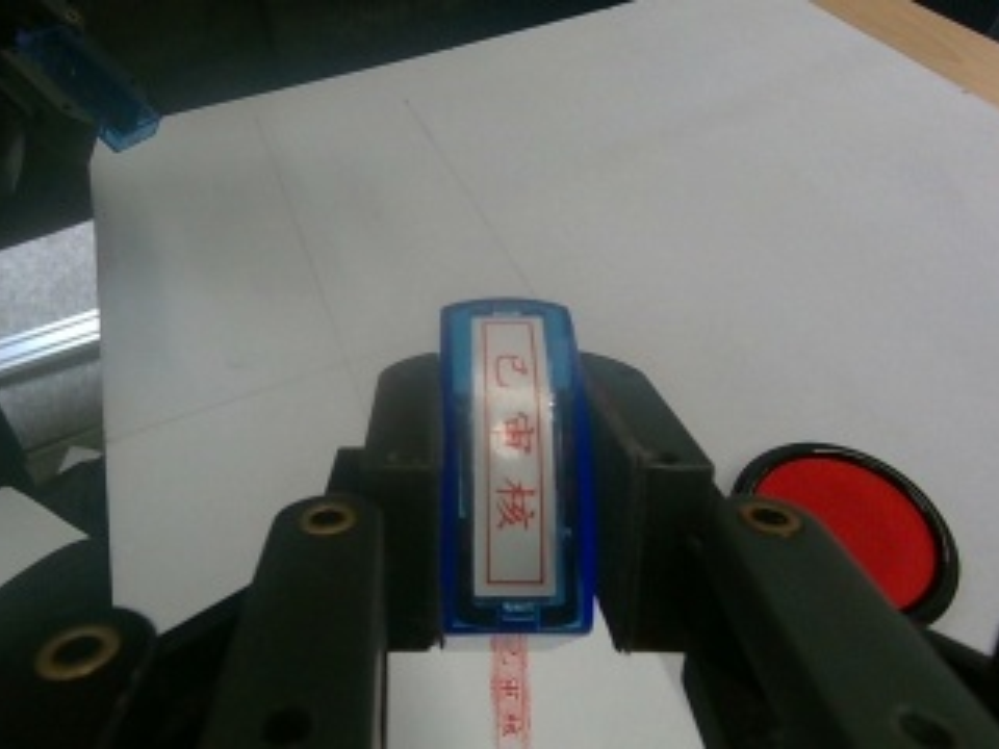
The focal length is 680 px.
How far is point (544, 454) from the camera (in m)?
0.09
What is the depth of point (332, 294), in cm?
32.9
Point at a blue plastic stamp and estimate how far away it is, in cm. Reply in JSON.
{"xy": [516, 504], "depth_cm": 8.8}
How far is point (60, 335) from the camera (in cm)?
129.9
